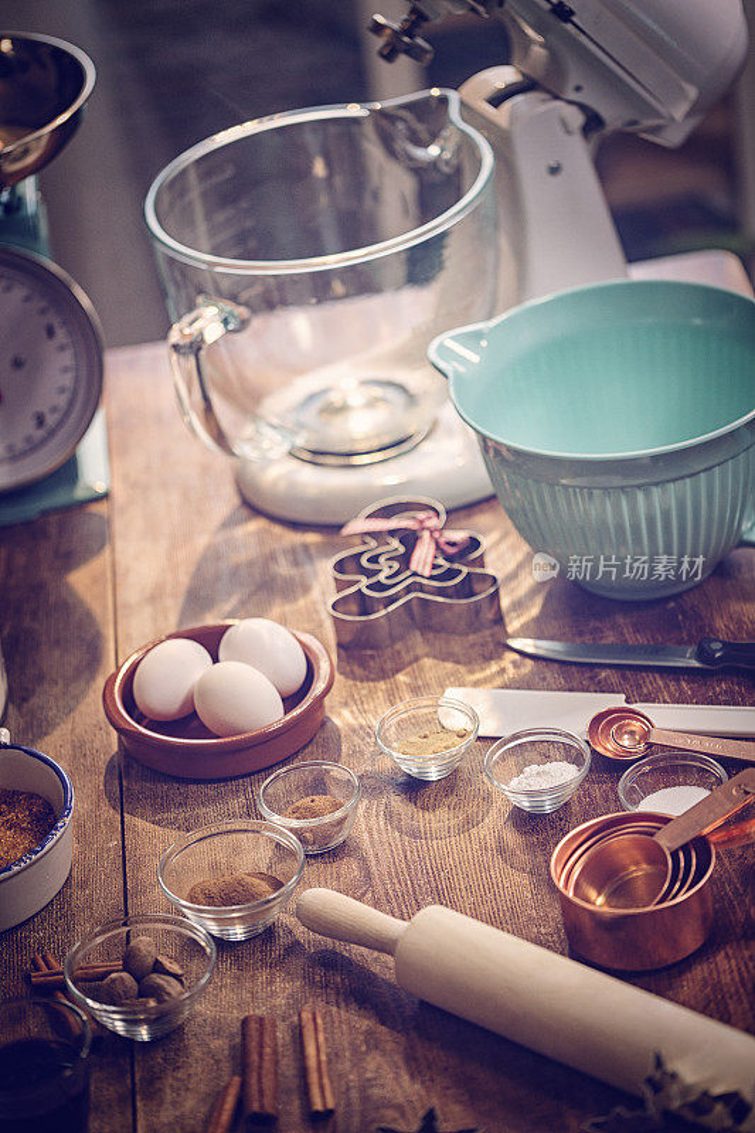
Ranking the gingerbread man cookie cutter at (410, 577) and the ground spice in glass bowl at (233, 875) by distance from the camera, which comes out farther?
the gingerbread man cookie cutter
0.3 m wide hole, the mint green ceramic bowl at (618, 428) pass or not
yes
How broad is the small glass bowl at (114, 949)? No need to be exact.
0.07 m
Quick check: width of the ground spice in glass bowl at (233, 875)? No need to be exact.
0.07 m
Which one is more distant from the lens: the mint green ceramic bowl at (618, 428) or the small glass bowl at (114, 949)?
the mint green ceramic bowl
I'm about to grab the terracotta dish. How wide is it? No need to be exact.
0.11 m
